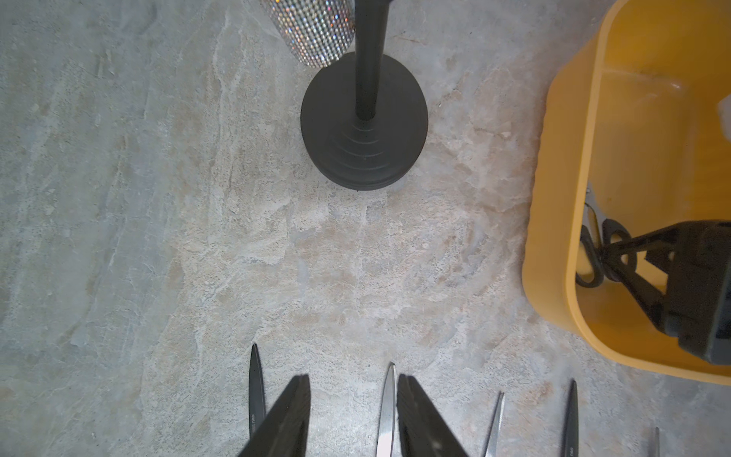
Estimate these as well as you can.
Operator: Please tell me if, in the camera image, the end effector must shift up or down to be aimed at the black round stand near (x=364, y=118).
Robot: Up
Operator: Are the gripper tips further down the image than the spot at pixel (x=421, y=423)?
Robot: No
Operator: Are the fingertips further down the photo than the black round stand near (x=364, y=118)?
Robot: Yes
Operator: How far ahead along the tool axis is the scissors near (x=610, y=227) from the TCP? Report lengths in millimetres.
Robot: Roughly 134 mm
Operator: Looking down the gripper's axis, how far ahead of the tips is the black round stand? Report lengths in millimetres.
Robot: Roughly 159 mm
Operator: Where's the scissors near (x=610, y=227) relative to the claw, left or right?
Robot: Right
